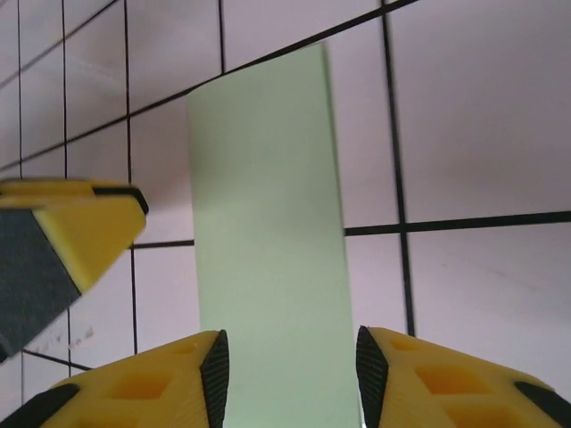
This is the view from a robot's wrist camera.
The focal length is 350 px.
Of the two, the point at x=43, y=160 and the paper at x=268, y=223, which one is farther back? The point at x=43, y=160 is further.
Of the two, the point at x=377, y=118 and the point at x=496, y=323, which one is farther back? The point at x=377, y=118 is further.
Of the two, the point at x=367, y=18 and the point at x=179, y=261, which one is farther back? The point at x=179, y=261 is further.
